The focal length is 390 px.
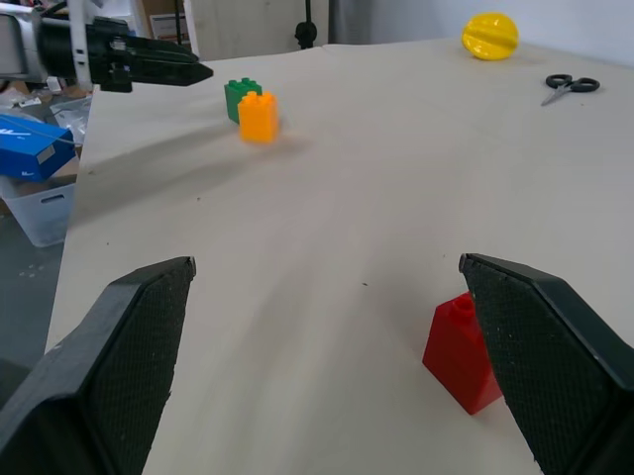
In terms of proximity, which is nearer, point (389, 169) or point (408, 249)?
point (408, 249)

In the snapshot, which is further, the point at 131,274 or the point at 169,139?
the point at 169,139

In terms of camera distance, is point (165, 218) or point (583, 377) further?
point (165, 218)

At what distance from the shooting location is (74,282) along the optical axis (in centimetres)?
23.5

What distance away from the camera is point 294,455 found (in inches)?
6.00

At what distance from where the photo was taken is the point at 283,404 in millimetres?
170

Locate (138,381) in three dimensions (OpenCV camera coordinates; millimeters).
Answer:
(-31, 26, 69)

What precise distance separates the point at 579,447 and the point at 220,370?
15.1 cm

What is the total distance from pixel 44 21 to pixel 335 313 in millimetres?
317

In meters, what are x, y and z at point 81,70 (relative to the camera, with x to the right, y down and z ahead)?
(-0.186, -0.136, 0.314)

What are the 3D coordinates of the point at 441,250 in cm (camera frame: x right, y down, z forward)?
(8.4, 0.9, 25.2)

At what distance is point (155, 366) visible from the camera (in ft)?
0.250

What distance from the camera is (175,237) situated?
270 millimetres

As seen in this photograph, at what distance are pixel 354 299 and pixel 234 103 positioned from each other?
0.285m

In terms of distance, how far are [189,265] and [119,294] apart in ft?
0.104

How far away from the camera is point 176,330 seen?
0.092 metres

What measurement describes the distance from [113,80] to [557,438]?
14.95 inches

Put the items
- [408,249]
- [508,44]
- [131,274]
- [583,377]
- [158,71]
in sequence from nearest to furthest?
[583,377]
[131,274]
[408,249]
[158,71]
[508,44]

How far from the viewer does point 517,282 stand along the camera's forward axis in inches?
3.12

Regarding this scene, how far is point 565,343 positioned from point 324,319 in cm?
14.9

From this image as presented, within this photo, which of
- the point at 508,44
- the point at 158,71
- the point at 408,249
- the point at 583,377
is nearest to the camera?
the point at 583,377

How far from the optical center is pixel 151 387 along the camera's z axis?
0.074 meters

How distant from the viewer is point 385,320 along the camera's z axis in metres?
0.206
